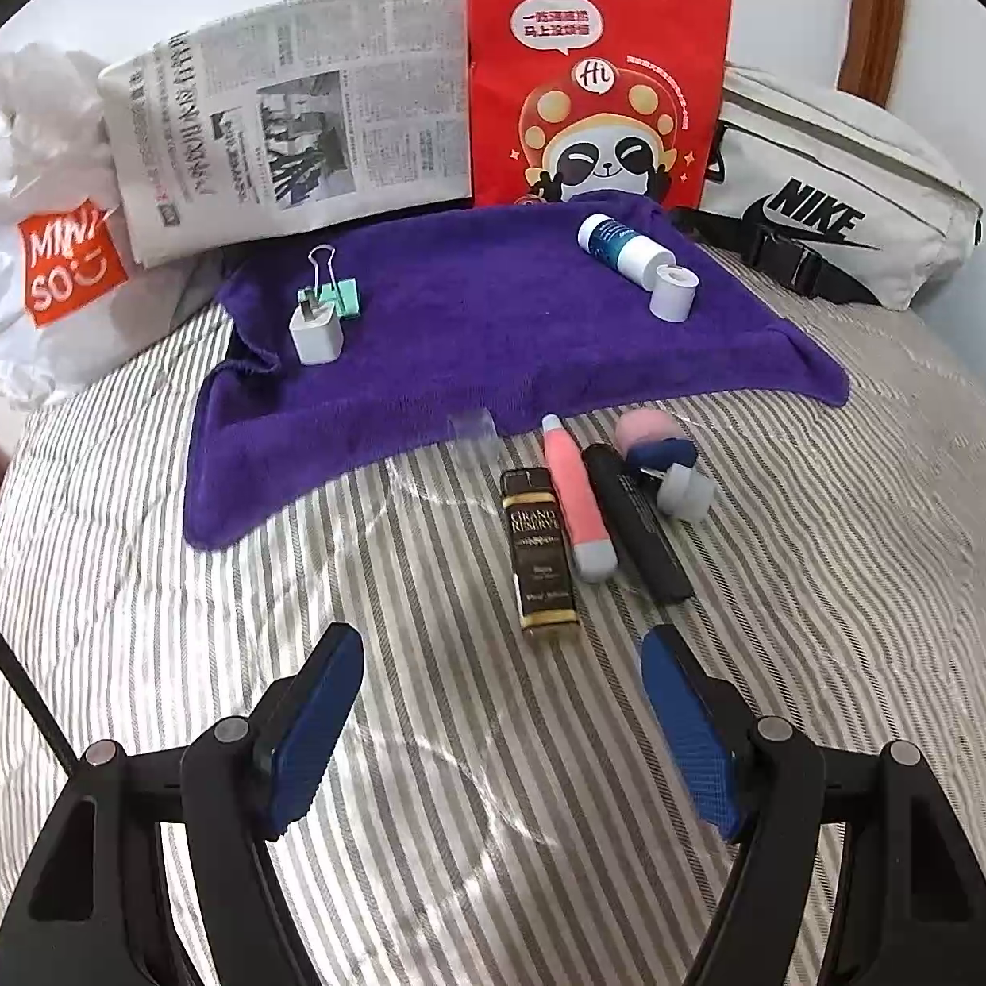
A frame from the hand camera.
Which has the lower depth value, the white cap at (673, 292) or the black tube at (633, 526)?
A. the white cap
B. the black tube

B.

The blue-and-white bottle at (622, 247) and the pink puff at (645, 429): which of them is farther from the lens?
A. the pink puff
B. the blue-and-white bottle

B.

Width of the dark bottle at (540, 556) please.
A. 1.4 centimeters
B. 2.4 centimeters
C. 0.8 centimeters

B.

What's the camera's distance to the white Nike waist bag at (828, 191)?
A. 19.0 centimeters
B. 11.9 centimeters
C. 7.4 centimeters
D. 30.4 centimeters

D.

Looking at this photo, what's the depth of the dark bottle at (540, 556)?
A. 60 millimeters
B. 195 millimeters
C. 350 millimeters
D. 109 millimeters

B.

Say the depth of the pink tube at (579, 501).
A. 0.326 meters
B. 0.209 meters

B.

